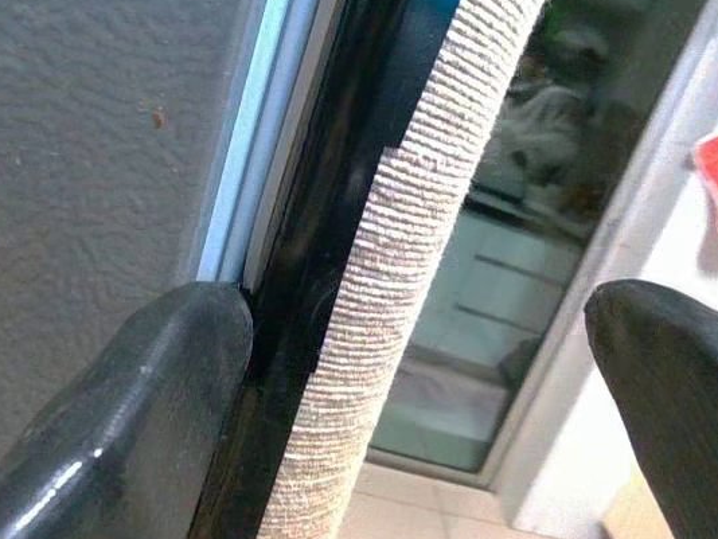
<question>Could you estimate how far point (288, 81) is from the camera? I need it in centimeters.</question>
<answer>That's 8.8 centimeters.</answer>
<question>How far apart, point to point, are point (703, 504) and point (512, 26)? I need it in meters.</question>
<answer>Approximately 0.074 meters.</answer>
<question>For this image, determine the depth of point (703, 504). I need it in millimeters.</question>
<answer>I'd estimate 69 millimeters.</answer>
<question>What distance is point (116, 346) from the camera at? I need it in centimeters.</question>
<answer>It's 7.3 centimeters away.</answer>
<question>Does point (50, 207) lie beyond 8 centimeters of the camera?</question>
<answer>yes</answer>
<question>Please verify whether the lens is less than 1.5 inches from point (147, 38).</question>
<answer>no</answer>
